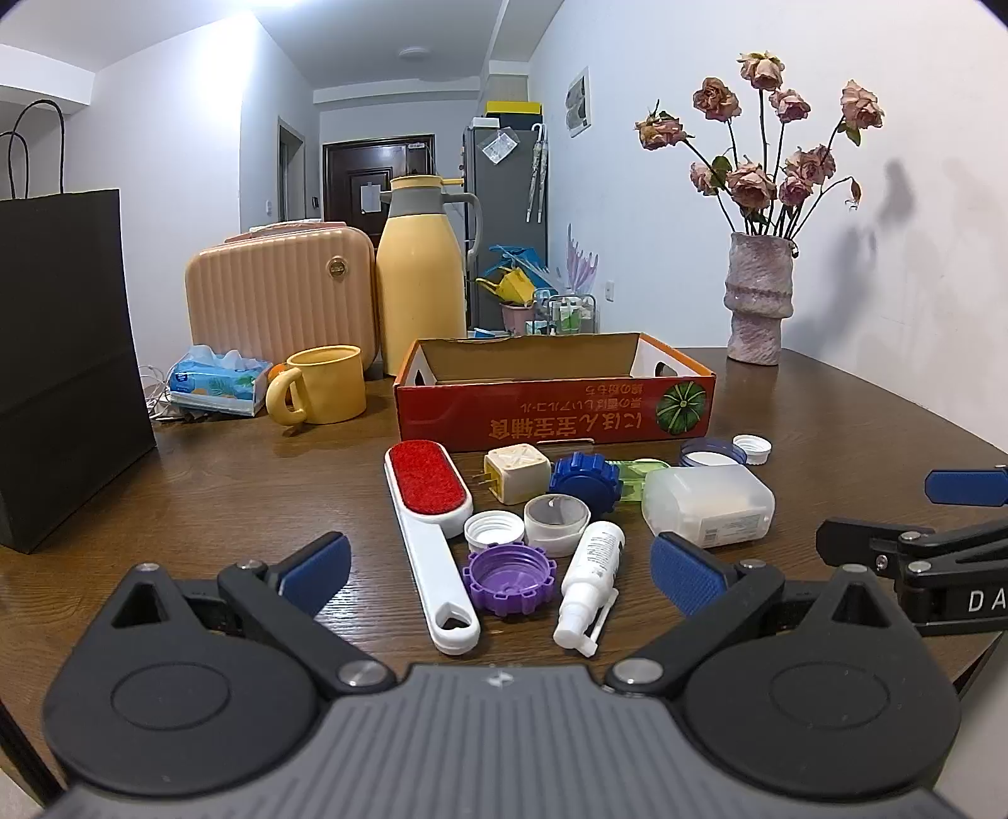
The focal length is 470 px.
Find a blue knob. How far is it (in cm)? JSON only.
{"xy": [584, 481], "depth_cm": 32.4}
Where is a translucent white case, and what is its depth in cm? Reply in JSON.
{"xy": [709, 508], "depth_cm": 28.8}
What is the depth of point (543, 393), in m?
0.439
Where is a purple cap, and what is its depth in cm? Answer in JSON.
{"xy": [509, 578], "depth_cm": 27.5}
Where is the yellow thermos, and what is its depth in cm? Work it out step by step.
Pixel: (421, 278)
Edge pixels: (376, 272), (465, 278)
Size in pixels = √((465 − 376)² + (278 − 272)²) = 89 px
Physical size ≈ 13.7 cm
Depth = focal length × physical size / size in pixels = 470 × 13.7 / 89 = 72.3 cm
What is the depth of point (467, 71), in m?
3.577
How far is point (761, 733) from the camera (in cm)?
4.2
